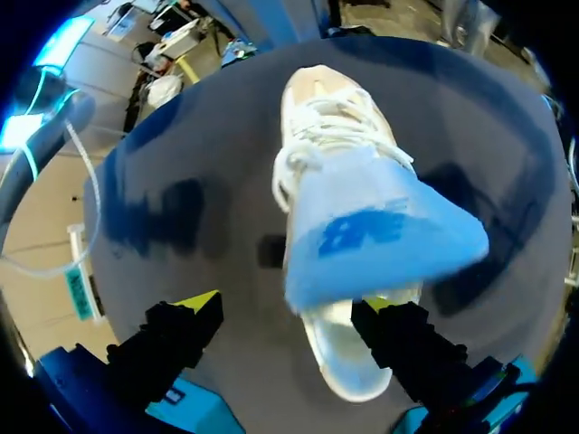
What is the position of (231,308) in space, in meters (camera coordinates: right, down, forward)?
(-0.080, 0.123, 0.241)

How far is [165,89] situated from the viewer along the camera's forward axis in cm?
101.7

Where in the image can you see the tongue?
[380, 245]

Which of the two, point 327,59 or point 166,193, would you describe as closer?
point 327,59

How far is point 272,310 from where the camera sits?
0.733 feet

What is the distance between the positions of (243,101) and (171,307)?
9.69 inches

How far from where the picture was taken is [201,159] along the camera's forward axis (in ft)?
0.779

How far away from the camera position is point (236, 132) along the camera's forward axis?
22.0cm

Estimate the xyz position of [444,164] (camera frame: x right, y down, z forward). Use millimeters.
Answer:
(176, -64, 154)

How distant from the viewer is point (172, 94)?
109.1 centimetres

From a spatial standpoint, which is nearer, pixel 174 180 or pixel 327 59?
pixel 327 59

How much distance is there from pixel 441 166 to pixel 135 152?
1.709 feet

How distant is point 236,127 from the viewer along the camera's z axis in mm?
219

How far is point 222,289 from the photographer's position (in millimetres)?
242

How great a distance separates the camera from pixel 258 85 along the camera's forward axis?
207mm

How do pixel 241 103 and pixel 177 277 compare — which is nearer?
pixel 241 103

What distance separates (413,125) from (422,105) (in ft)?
0.117

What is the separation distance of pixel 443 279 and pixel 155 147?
48.2 centimetres
